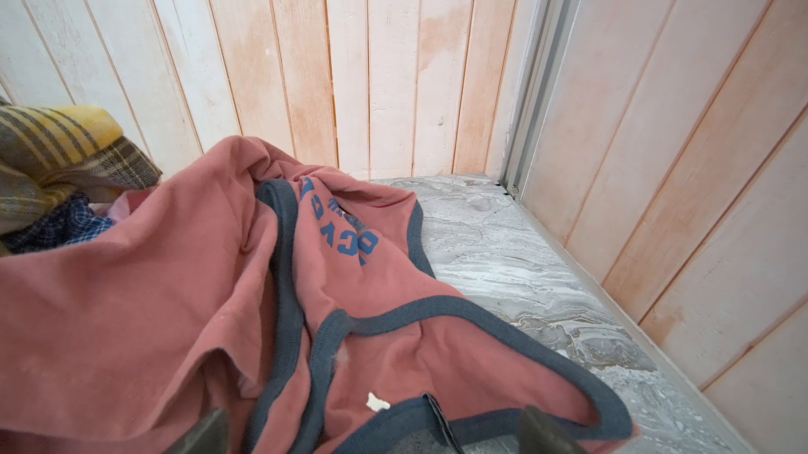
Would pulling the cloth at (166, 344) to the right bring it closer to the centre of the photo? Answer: yes
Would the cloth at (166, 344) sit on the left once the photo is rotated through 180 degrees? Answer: no
